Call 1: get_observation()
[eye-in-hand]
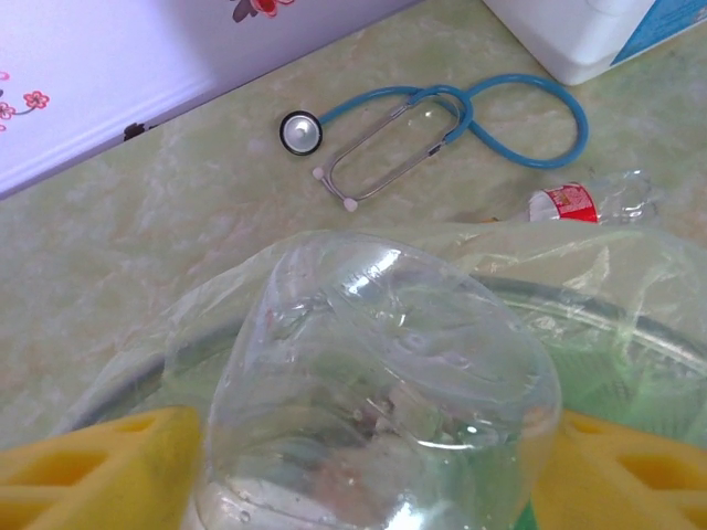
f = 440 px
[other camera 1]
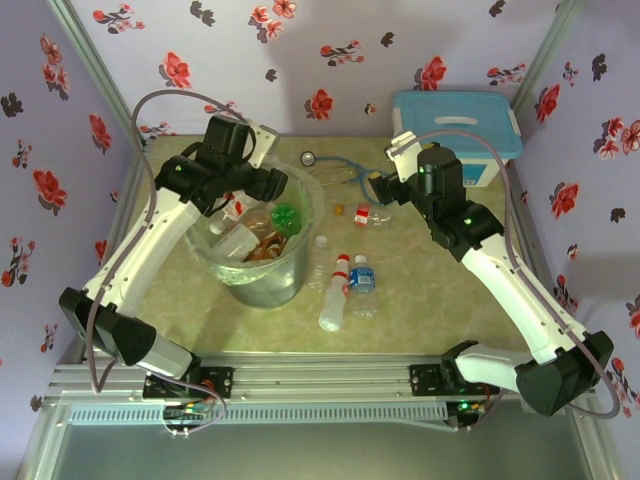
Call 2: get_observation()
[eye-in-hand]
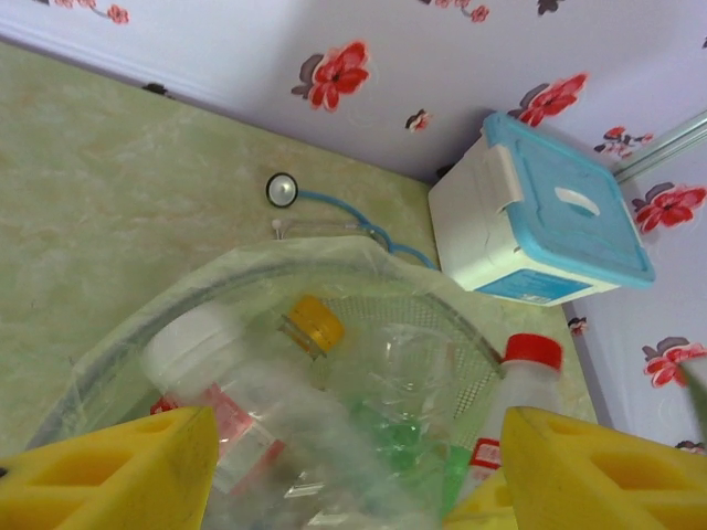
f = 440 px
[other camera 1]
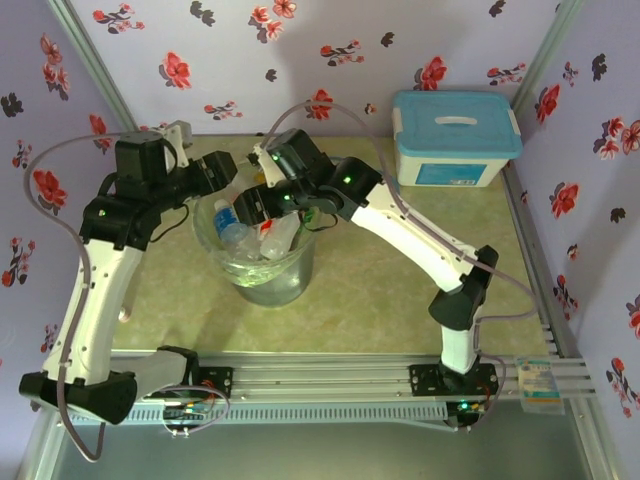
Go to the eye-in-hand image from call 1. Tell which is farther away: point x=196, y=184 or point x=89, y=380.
Point x=196, y=184 lies farther out.
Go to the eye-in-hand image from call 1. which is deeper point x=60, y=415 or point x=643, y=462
Point x=60, y=415, by depth.
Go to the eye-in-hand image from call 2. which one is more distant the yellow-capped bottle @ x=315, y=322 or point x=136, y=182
Farther: point x=136, y=182
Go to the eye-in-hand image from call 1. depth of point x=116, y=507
It's roughly 0.063m from the lens.
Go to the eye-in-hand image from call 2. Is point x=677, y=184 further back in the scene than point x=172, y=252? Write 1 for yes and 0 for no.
1
